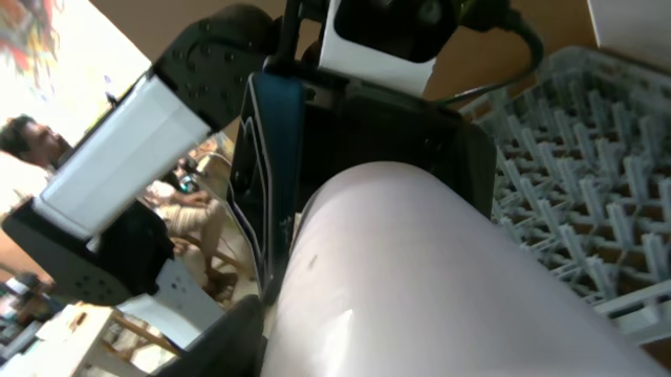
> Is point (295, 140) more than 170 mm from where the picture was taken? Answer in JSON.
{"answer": false}
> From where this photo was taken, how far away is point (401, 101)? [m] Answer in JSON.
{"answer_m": 0.148}
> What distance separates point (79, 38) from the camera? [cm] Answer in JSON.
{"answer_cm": 274.7}
